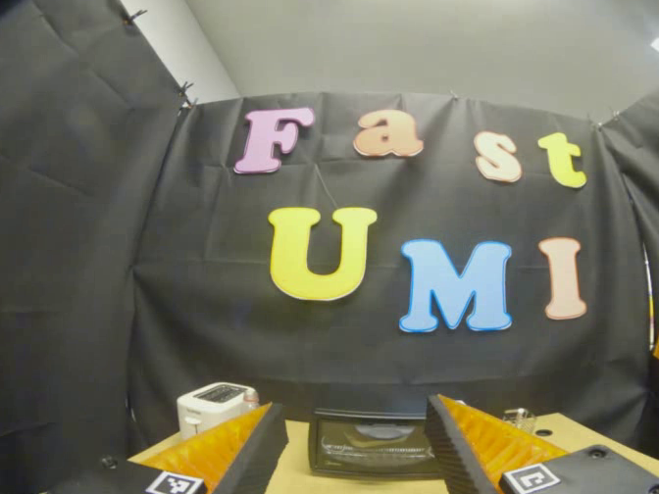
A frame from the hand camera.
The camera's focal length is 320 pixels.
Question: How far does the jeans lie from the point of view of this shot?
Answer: Not visible

Question: Give the pixel coordinates of the oven.
Answer: (377, 442)

